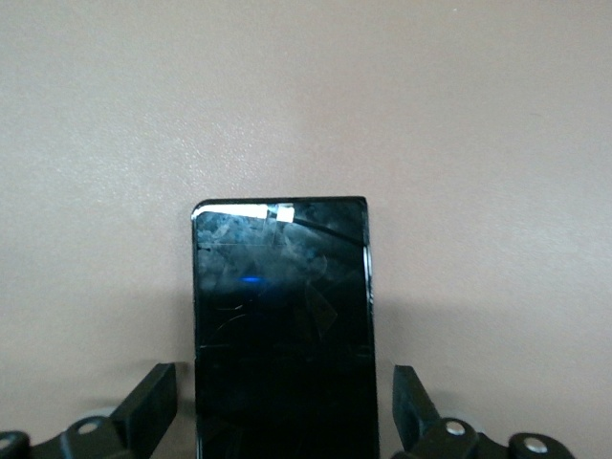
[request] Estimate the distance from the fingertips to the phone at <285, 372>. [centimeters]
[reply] 2.6 cm
